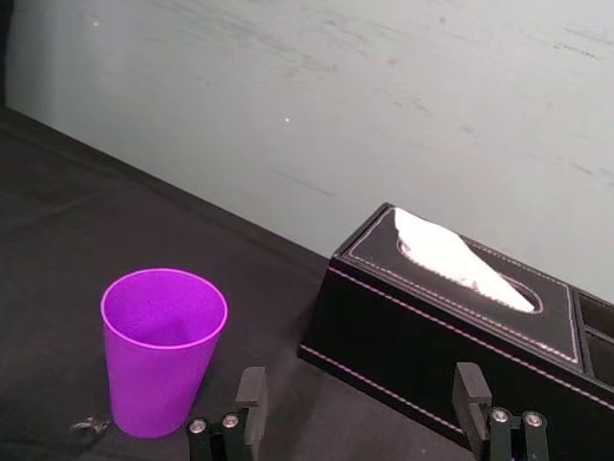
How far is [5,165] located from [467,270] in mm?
456

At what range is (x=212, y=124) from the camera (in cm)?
79.6

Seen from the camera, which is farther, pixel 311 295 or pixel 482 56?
pixel 482 56

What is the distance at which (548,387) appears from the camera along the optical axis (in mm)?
274

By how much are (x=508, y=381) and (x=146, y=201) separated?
1.252 ft

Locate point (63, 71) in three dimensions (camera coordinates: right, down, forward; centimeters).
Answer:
(-46.0, -30.1, 89.5)

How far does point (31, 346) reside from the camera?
11.93 inches

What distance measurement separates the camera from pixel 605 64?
0.531 metres

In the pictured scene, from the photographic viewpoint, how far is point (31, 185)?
0.461m

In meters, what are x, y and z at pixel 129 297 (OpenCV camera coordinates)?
(-0.099, 0.038, 0.265)

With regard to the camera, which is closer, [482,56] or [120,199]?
[120,199]

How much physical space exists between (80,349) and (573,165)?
0.586m

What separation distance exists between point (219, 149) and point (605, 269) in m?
0.620

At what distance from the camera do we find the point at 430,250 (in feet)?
1.095

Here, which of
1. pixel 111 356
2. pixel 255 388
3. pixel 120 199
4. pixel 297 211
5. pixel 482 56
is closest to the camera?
pixel 255 388

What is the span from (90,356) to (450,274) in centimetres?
24.9

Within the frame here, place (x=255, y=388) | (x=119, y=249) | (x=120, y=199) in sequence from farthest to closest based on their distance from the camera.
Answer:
(x=120, y=199) → (x=119, y=249) → (x=255, y=388)

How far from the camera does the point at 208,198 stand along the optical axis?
854mm

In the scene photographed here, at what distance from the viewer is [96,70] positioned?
0.861m

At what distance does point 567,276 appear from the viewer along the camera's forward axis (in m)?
0.633

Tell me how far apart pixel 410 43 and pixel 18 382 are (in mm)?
572

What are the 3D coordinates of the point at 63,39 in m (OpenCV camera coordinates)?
(-0.446, -0.350, 0.868)

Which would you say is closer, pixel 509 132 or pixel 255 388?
pixel 255 388
